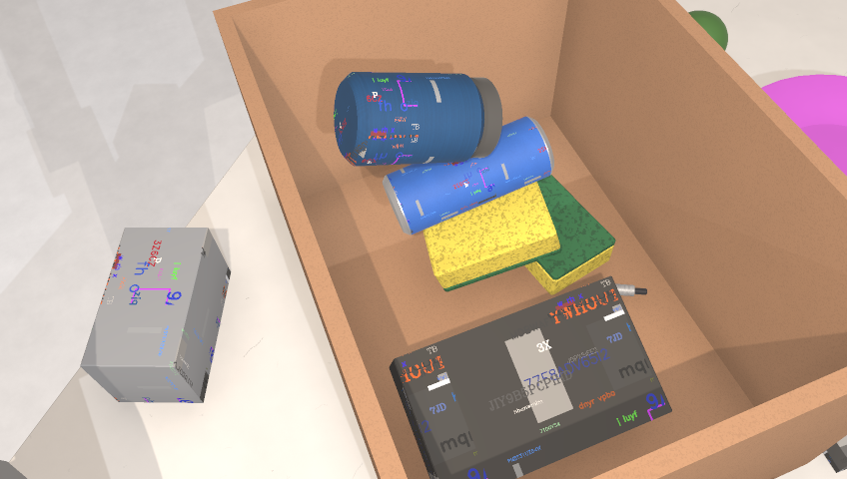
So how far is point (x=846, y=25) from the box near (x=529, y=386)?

About 0.610 m apart.

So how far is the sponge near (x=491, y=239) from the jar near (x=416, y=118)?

About 0.143 m apart.

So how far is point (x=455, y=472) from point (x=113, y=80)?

About 1.647 m apart.

